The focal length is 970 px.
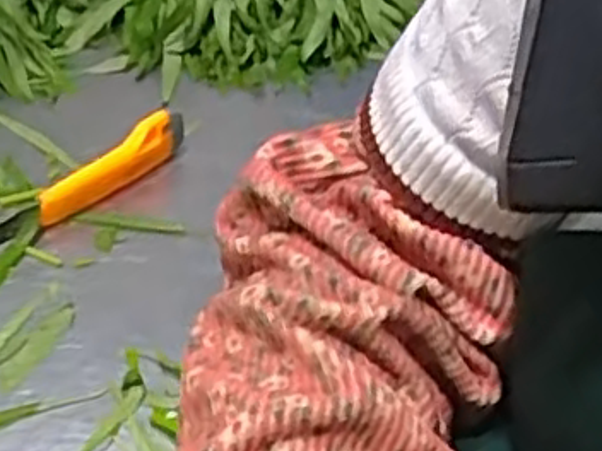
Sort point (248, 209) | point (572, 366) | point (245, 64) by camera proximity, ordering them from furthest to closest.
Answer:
1. point (245, 64)
2. point (248, 209)
3. point (572, 366)

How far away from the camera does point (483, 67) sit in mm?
282

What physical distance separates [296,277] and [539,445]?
0.287ft

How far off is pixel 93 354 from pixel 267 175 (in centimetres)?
29.0

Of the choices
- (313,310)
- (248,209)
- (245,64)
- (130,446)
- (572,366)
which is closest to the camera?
(572,366)

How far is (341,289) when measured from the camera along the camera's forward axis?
303mm

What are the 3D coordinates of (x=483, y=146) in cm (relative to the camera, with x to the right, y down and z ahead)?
(5.3, -2.3, 29.0)

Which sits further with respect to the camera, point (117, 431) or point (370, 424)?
point (117, 431)

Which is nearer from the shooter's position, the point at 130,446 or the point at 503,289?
the point at 503,289

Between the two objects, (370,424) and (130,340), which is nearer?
(370,424)

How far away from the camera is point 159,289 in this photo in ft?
2.07

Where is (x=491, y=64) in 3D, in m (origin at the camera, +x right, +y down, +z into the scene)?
(0.053, -0.045, 0.279)

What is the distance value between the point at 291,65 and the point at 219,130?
9.4 centimetres

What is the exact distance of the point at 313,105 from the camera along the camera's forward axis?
809mm

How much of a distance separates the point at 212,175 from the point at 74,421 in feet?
0.88

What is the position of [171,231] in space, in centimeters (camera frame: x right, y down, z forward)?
(-9.2, 0.4, 68.1)

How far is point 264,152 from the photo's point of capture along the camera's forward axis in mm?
328

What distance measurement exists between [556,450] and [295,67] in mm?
584

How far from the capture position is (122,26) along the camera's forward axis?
2.804 feet

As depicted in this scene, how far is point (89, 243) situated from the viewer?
0.66 m

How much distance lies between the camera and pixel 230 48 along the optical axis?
0.81 meters

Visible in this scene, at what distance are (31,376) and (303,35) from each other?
38.4cm

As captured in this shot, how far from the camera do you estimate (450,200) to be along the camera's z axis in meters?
0.31
